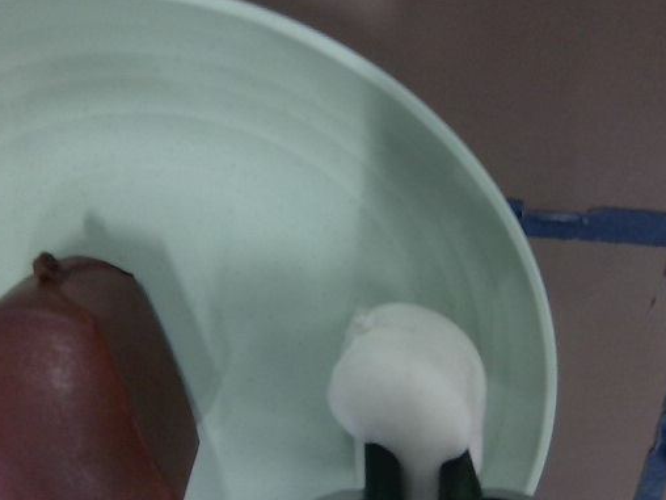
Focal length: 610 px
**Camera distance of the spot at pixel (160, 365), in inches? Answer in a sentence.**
The estimated depth of the spot at pixel (160, 365) from the camera is 6 in.

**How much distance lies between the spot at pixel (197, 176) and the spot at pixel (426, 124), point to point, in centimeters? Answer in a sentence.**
The distance separating the spot at pixel (197, 176) and the spot at pixel (426, 124) is roughly 6 cm.

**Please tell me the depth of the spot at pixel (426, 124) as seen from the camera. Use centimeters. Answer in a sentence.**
Seen from the camera, the spot at pixel (426, 124) lies at a depth of 12 cm.

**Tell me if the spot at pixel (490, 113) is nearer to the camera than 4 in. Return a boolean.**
false

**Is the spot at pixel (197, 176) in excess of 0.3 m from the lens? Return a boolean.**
false

